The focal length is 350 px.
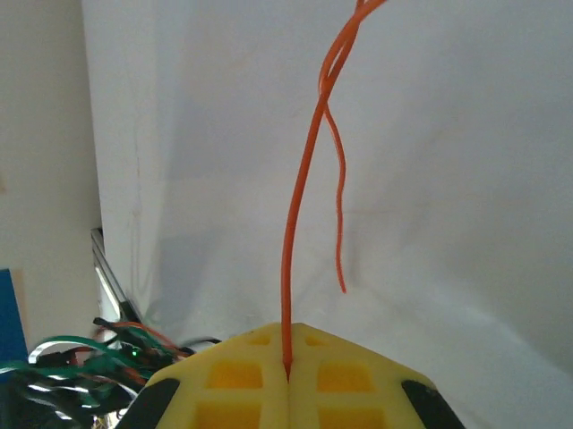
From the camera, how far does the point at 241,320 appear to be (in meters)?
0.211

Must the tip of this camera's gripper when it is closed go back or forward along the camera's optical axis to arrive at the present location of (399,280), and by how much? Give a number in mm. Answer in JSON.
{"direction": "forward", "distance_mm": 22}

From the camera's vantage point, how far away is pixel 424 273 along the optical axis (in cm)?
10.8

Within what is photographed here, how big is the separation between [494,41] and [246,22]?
11.4 cm

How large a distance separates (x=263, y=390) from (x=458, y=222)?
2.74 inches

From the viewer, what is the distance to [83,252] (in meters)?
0.629

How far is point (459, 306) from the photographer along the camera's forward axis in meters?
0.101

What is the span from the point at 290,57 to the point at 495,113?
3.33 inches

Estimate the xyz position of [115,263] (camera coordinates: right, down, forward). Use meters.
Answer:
(-0.244, 0.070, 0.503)

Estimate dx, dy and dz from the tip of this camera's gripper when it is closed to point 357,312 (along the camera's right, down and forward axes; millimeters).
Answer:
(26, 4, 40)

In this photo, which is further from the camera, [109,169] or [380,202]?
[109,169]

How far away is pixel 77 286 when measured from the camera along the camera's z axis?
2.116 feet

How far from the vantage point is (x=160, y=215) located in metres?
0.304

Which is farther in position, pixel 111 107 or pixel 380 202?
pixel 111 107

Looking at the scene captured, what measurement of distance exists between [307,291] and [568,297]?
0.096 m

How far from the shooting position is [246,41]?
0.165 meters

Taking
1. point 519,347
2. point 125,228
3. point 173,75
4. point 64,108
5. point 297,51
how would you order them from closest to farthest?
point 519,347 < point 297,51 < point 173,75 < point 125,228 < point 64,108

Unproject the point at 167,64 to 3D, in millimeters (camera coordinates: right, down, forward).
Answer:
(-81, -104, 243)

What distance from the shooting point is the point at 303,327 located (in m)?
0.087

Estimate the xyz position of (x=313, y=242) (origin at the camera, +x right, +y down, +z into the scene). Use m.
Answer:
(0.012, 0.012, 0.148)

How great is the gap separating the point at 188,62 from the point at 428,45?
164 millimetres

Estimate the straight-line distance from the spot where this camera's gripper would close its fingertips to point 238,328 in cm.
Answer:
13.1

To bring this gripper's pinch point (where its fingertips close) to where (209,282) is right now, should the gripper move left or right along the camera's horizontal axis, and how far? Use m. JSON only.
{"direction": "left", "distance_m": 0.053}

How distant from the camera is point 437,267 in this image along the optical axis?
0.105m

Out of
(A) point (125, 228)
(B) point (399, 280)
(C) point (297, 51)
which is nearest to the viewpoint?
(B) point (399, 280)

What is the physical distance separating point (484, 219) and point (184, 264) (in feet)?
0.749

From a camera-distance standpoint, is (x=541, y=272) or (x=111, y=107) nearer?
(x=541, y=272)
